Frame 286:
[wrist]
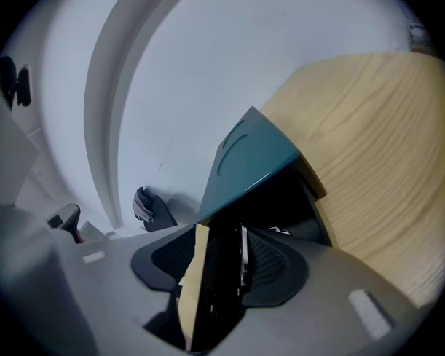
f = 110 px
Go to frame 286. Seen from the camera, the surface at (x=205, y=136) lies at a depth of five hundred five millimetres.
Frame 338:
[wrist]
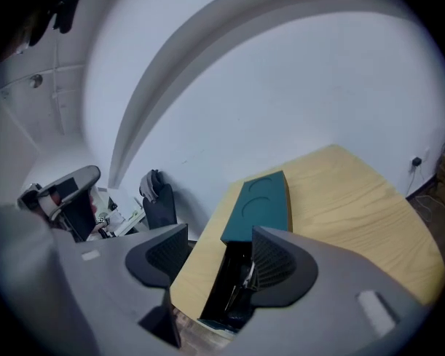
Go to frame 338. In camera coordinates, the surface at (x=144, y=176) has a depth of eight hundred seventy-two millimetres.
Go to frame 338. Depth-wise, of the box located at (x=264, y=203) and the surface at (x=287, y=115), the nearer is the box located at (x=264, y=203).
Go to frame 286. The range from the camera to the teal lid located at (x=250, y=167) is one hundred five millimetres.
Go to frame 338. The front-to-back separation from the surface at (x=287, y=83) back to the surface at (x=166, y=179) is five hundred ninety-one millimetres.
